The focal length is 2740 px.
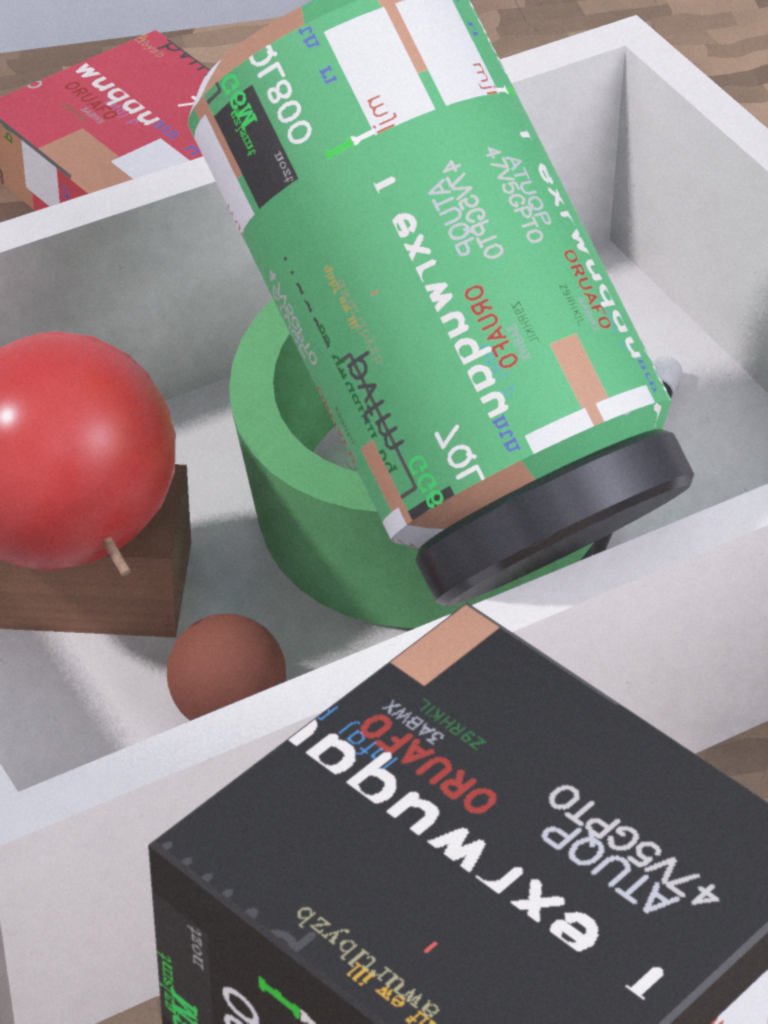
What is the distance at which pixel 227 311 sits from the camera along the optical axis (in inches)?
31.18

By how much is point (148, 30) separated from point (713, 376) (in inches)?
19.07

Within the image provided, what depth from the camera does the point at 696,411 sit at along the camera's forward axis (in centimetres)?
79.9

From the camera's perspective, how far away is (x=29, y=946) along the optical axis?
24.12 inches

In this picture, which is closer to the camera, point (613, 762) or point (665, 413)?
point (613, 762)

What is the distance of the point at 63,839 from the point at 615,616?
14.4cm

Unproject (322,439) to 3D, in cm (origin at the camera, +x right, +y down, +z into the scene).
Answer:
(-1.7, -2.1, 77.9)

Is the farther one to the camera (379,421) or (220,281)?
(220,281)

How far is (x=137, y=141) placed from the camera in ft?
2.802

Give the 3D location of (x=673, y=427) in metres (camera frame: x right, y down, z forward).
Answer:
(0.084, -0.024, 0.794)

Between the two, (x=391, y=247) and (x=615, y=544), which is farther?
(x=615, y=544)

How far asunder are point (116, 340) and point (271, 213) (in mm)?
144

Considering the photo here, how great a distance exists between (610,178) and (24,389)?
245 millimetres

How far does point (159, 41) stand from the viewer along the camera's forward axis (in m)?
0.895

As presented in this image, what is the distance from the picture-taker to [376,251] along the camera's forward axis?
629mm

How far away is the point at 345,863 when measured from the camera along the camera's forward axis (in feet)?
1.298

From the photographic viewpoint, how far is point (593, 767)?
1.343 feet
